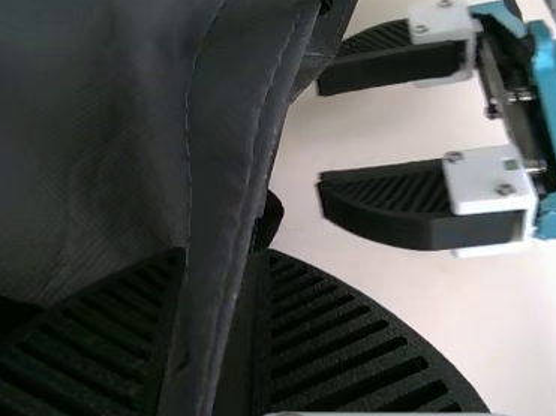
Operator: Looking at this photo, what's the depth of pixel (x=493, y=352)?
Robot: About 41.8cm
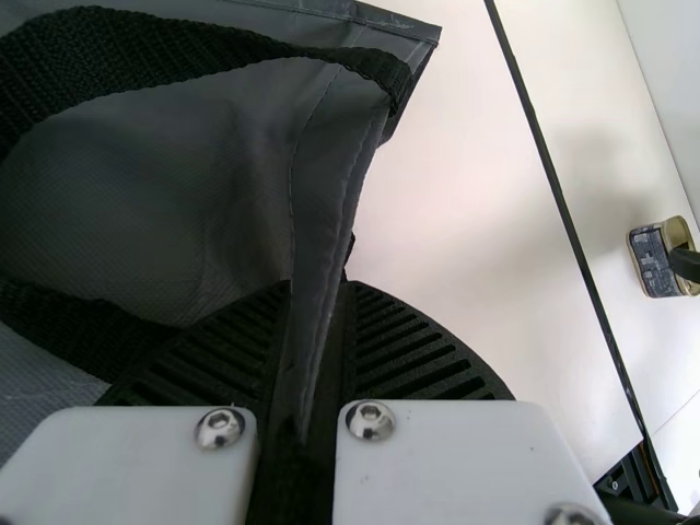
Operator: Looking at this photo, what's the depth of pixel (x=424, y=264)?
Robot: About 38.7cm
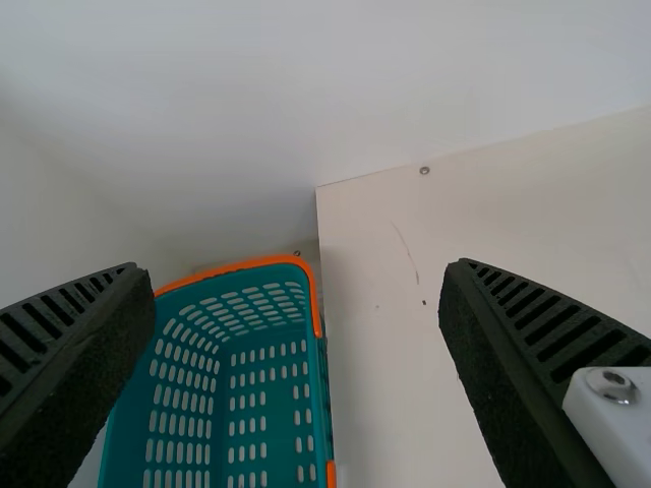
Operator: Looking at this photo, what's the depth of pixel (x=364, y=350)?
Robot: About 48.7cm
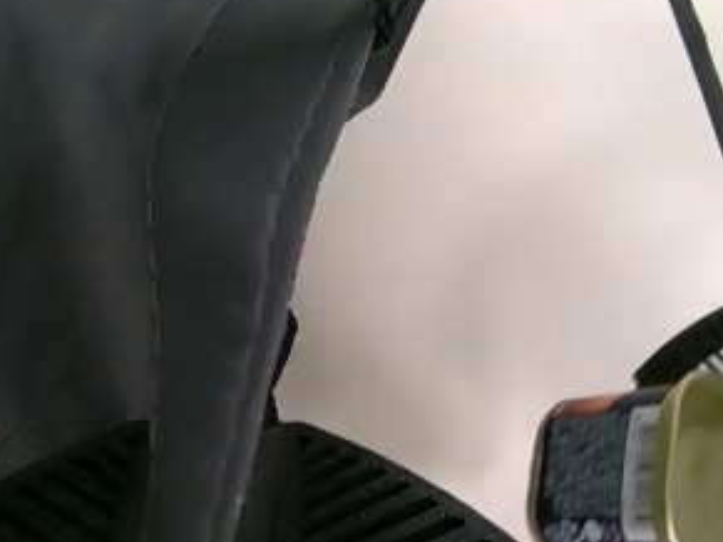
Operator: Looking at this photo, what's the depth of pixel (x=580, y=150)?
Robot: About 46.3cm
